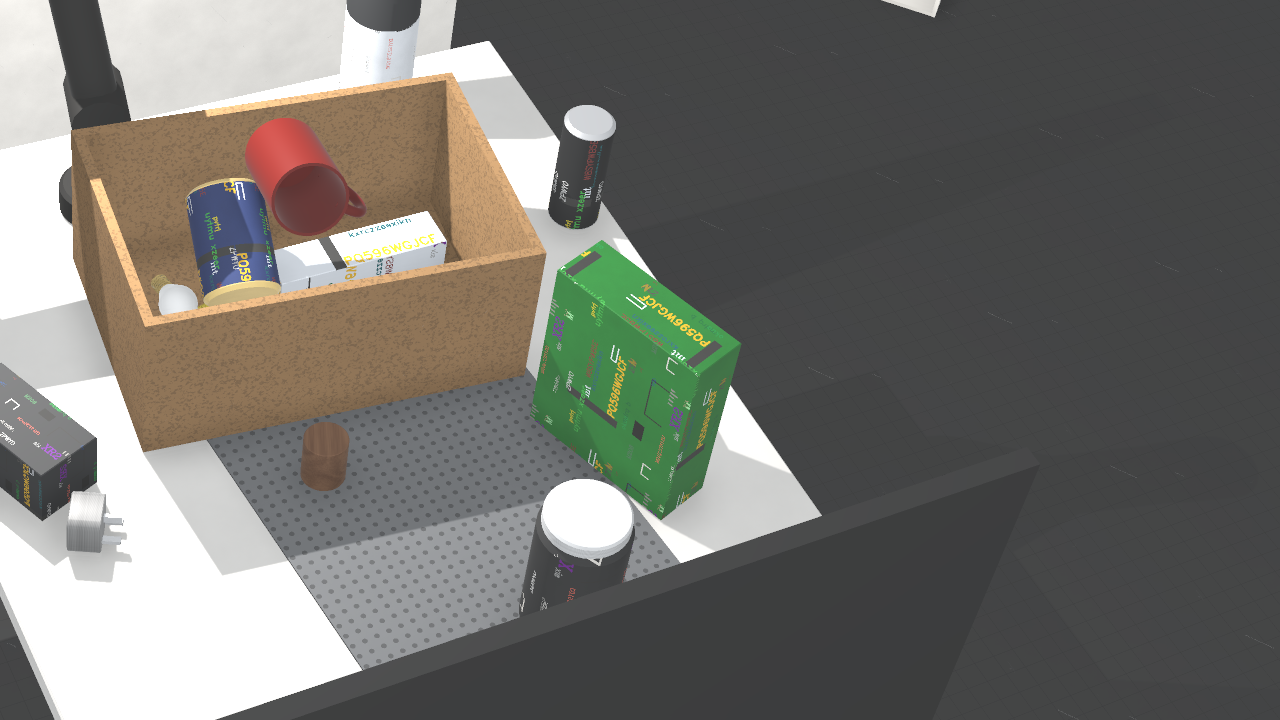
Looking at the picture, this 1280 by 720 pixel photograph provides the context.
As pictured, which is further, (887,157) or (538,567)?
(887,157)

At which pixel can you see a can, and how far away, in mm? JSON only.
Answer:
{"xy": [581, 167], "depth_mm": 2517}

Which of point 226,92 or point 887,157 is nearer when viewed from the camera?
point 226,92

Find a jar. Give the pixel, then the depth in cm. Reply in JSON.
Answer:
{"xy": [577, 544], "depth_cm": 210.7}

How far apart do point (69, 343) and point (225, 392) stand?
0.20m

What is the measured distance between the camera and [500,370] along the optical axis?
2.41m

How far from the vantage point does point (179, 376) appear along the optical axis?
223.6 centimetres

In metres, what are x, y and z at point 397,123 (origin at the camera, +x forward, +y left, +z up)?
(2.471, 0.241, 0.235)

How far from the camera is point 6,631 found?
121.69 inches

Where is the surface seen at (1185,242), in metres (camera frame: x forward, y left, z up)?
(3.937, -0.865, 0.186)

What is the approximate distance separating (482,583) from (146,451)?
1.107 ft

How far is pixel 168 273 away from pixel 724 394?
22.96 inches

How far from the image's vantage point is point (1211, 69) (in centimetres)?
425.1

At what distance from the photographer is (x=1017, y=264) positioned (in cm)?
384.0

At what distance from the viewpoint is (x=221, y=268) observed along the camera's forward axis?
2324 mm

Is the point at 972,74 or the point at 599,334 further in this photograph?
the point at 972,74

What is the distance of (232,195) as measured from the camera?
92.19 inches

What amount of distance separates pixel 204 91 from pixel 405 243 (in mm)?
425

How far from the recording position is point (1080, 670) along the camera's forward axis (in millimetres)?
3316
